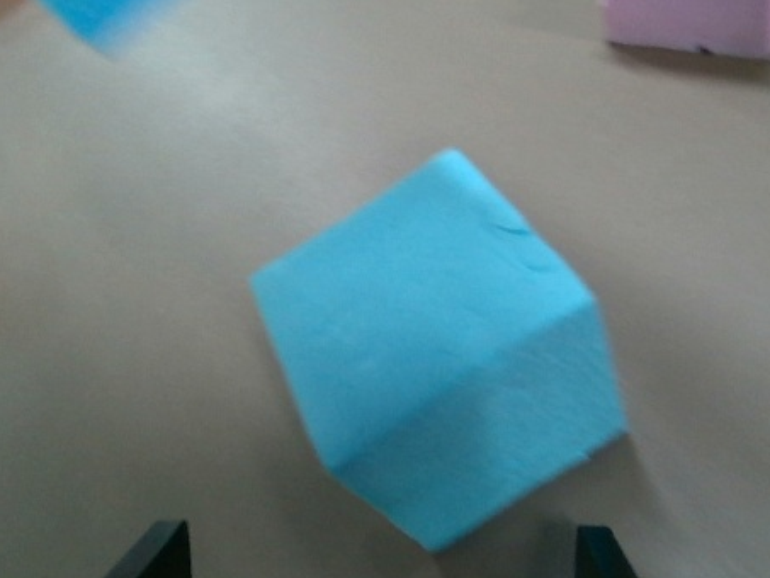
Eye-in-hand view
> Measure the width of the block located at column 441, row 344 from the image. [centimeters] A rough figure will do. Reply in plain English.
The physical width of the block located at column 441, row 344 comes out to 6 centimeters.
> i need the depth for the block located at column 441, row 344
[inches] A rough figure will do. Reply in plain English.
The camera is separated from the block located at column 441, row 344 by 5 inches.
